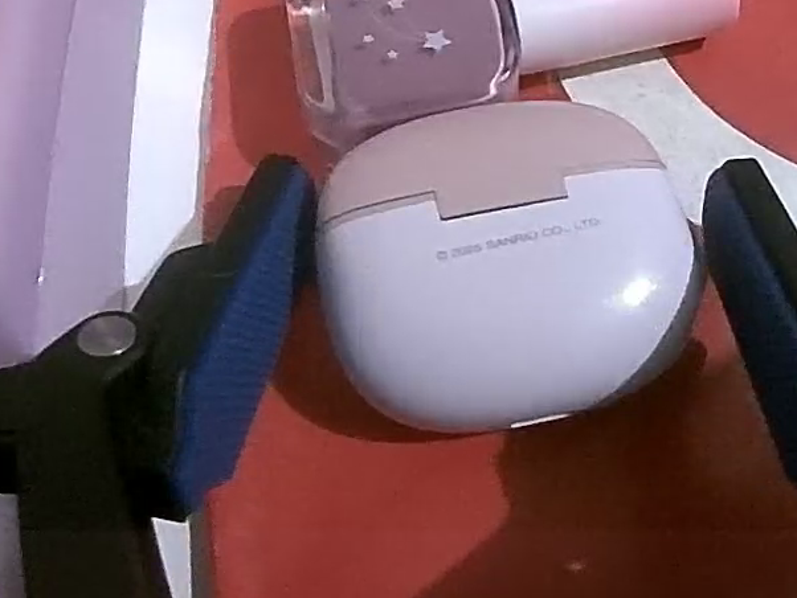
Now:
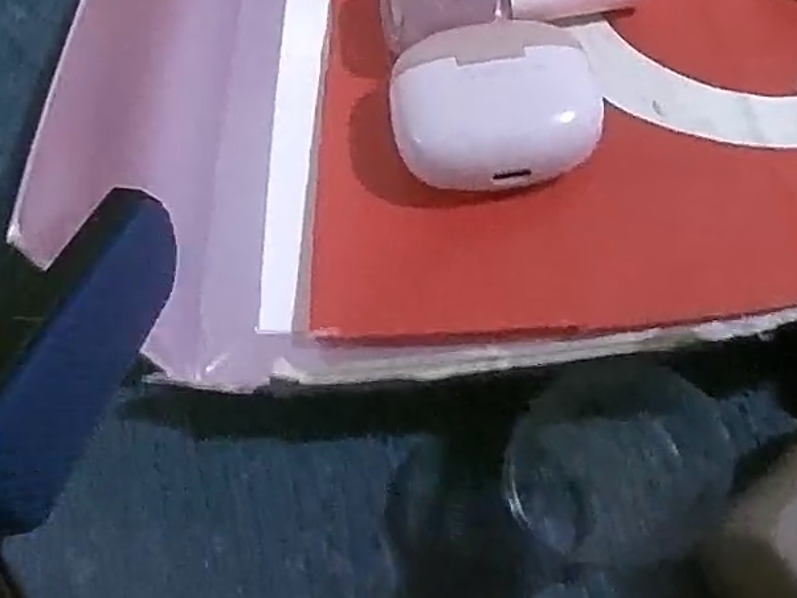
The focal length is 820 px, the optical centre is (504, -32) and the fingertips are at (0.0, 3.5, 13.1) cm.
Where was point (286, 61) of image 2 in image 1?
[145, 110]
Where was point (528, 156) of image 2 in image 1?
[575, 388]
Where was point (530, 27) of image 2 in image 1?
[565, 121]
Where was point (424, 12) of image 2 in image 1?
[372, 71]
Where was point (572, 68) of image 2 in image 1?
[645, 208]
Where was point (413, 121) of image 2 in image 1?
[371, 323]
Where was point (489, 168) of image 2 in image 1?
[507, 411]
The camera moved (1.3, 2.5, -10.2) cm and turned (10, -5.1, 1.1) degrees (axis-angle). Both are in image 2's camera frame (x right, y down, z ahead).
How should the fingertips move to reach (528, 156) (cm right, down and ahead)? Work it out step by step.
Match in image 1: (575, 388)
Lens distortion: large, but it mostly cancels out here
With the camera's turn undone = (575, 388) rotated by (-10, 5.1, -1.1) degrees = (673, 594)
Parallax in y = 594 - 156 = 438 px
Pixels from centre = 594 - (-32) = 626 px
Depth = (focal length * move down - pixels from centre * move ahead) / parallax = (820 * 2.5 - 626 * (-10.2)) / 438 = (2050 - (-6385.2)) / 438 = 8435.2 / 438 = 19.3 cm
Right of the camera = (x - centre x) * depth / focal length = (528 - 504) * 19.3 / 820 = 0.6 cm
Down from the camera = (y - centre y) * depth / focal length = (156 - (-32)) * 19.3 / 820 = 4.4 cm
From the fingertips = (right, down, depth) - fingertips = (0.6, 4.4, 19.3) - (0.0, 3.5, 13.1) = (0.6, 0.9, 6.2) cm
Between the fingers? no
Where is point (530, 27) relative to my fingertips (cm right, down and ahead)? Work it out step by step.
Match in image 1: (565, 121)
Lens distortion: small
With the camera's turn undone = (565, 121) rotated by (-10, 5.1, -1.1) degrees = (649, 276)
Parallax in y = 276 - 27 = 249 px
Pixels from centre = 276 - (-32) = 308 px
Depth = (focal length * move down - pixels from centre * move ahead) / parallax = (820 * 2.5 - 308 * (-10.2)) / 249 = (2050 - (-3141.6)) / 249 = 5191.6 / 249 = 20.8 cm
Right of the camera = (x - centre x) * depth / focal length = (530 - 504) * 20.8 / 820 = 0.7 cm
Down from the camera = (y - centre y) * depth / focal length = (27 - (-32)) * 20.8 / 820 = 1.5 cm
From the fingertips = (right, down, depth) - fingertips = (0.7, 1.5, 20.8) - (0.0, 3.5, 13.1) = (0.7, -2.0, 7.7) cm
Between the fingers? no
